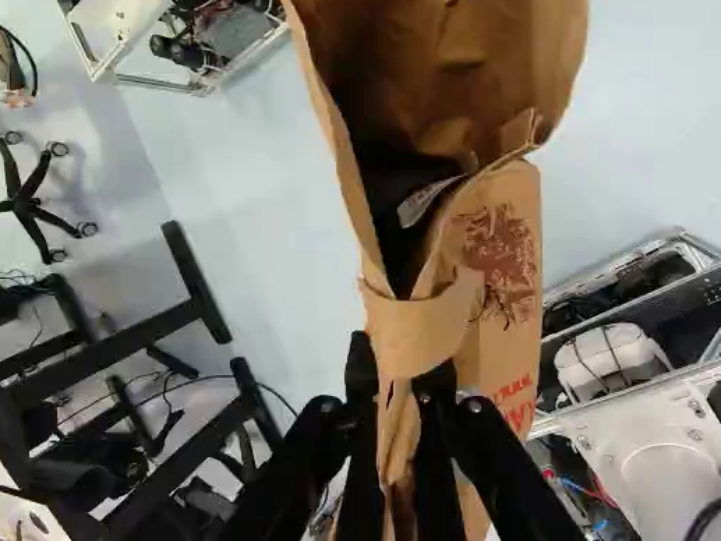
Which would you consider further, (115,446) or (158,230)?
(115,446)

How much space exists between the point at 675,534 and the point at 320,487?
48.0 centimetres

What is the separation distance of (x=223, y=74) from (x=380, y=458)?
1286 mm

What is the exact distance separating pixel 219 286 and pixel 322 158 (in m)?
0.799

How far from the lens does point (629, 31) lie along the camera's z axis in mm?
690

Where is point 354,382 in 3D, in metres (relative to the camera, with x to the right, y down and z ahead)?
(-0.002, 0.046, 0.138)

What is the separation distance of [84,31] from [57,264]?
177.3cm

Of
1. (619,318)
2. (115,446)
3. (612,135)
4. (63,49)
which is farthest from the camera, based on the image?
(115,446)

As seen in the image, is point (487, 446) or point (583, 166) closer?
point (487, 446)

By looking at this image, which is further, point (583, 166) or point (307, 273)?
point (307, 273)

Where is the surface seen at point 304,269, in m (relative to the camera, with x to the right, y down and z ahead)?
(-0.213, -0.003, 1.331)

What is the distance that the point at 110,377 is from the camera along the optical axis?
2179mm

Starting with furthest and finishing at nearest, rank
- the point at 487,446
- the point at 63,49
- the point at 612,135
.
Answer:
the point at 63,49 > the point at 612,135 > the point at 487,446

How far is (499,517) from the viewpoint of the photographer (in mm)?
99

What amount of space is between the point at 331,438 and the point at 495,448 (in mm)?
58

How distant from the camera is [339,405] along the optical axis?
131 millimetres

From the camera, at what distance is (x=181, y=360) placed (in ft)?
6.148

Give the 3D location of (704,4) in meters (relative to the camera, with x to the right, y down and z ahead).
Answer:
(0.762, -0.593, 0.614)

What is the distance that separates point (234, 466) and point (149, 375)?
706 mm

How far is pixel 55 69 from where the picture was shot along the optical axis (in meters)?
1.581

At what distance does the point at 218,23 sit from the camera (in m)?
1.074

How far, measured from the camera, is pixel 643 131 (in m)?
0.742

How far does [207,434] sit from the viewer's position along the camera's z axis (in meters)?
1.496
